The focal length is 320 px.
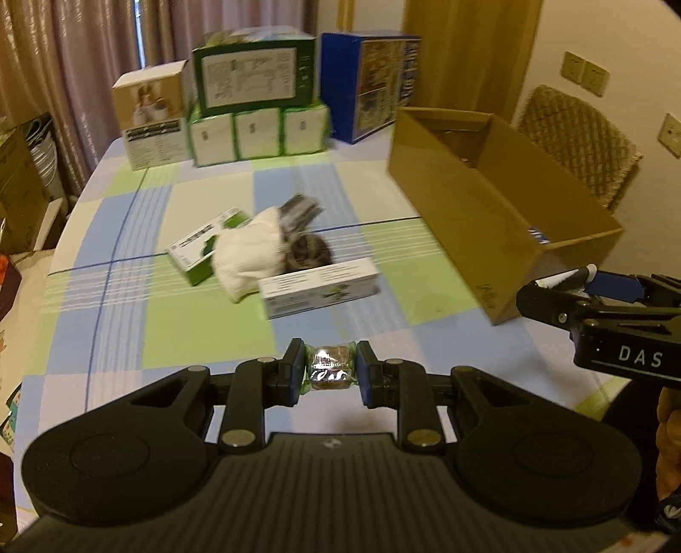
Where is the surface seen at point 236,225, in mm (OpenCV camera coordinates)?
(-121, -57, 389)

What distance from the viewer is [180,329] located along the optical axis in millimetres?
318

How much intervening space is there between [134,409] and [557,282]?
0.215 m

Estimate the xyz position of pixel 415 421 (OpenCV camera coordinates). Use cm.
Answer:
(2.0, 3.5, 6.7)

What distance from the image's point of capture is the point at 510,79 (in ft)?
2.608

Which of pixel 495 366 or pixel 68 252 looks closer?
pixel 495 366

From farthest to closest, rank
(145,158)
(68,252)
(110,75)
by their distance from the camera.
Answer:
(110,75), (145,158), (68,252)

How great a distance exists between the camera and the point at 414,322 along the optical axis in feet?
1.132

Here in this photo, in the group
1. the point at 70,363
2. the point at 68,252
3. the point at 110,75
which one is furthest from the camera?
the point at 110,75

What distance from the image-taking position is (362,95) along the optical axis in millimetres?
544

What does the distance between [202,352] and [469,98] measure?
38.79 inches

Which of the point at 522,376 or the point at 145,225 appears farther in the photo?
the point at 145,225

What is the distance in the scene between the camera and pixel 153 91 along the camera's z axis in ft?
1.384

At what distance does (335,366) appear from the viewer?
13.0 cm

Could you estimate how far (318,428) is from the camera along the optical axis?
0.259m

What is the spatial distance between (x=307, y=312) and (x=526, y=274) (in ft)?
0.773

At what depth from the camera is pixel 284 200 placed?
478mm

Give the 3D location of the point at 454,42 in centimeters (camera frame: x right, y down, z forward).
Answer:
(33.9, -63.1, 66.5)

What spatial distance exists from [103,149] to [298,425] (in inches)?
66.03

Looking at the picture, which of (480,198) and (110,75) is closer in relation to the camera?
(480,198)

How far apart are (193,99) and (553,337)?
0.704 meters

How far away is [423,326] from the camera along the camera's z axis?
0.341 meters

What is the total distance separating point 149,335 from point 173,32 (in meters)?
1.410
